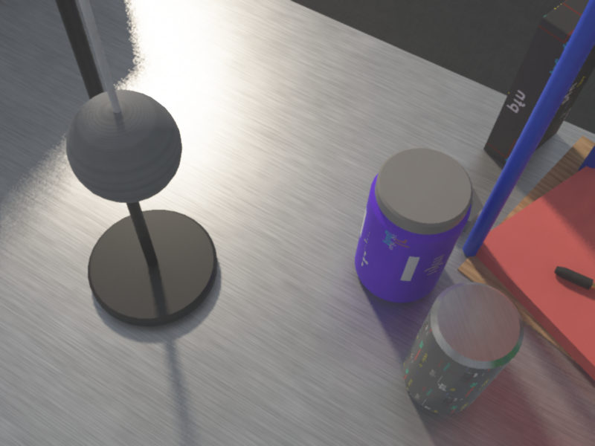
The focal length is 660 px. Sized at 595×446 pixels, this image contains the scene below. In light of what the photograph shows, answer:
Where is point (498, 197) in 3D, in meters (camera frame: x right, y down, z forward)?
(0.165, -0.021, 0.541)

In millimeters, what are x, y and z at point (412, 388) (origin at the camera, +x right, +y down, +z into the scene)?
(95, 137, 543)

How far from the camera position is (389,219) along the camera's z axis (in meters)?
0.502

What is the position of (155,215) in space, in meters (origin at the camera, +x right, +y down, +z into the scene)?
(-0.135, -0.007, 0.625)

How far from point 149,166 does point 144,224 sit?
0.280 meters

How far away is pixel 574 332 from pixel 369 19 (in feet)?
4.346

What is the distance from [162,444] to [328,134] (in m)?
0.352

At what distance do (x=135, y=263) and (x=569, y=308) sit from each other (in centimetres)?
39.1

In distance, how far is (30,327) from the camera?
578 millimetres

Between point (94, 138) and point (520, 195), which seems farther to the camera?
point (520, 195)

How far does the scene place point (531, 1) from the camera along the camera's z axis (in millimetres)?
1793

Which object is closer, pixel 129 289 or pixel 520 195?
pixel 129 289

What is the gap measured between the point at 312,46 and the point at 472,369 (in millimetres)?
452

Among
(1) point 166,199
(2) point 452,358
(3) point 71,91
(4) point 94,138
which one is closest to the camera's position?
(4) point 94,138

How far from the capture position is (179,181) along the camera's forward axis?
663 mm

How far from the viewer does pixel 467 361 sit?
44.9cm

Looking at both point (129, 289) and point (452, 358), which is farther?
point (129, 289)

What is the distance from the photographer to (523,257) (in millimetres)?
610

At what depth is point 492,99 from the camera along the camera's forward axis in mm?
734

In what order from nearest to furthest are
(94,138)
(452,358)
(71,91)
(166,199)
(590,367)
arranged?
(94,138) < (452,358) < (590,367) < (166,199) < (71,91)

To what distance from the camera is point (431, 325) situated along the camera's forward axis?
464 millimetres

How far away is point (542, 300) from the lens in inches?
23.12

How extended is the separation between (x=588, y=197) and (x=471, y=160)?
0.120 m
